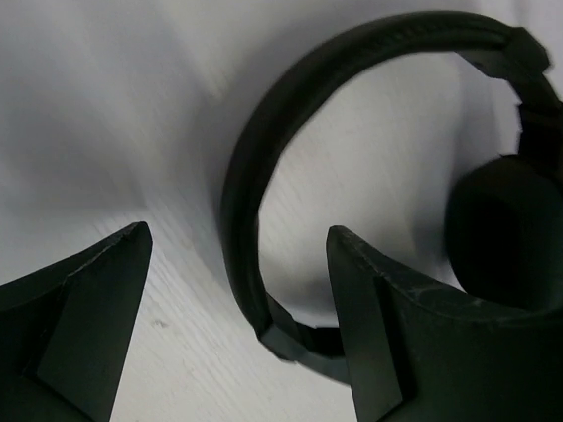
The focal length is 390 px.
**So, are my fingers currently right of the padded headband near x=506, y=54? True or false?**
false

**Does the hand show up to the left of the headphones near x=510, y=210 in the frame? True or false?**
true

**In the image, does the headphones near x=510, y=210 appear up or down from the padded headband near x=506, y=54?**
down

